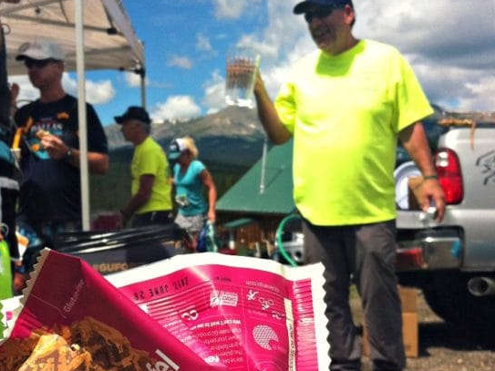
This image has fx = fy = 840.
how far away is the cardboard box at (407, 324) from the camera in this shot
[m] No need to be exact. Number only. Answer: 4.5
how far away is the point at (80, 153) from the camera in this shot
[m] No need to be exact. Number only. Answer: 3.6
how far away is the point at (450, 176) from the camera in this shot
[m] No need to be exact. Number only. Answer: 4.2
